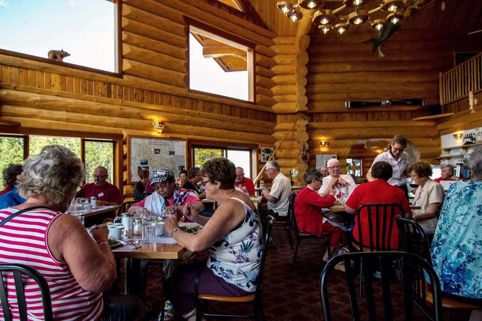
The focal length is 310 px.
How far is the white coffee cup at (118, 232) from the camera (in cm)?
254.1
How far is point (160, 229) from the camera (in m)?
2.676
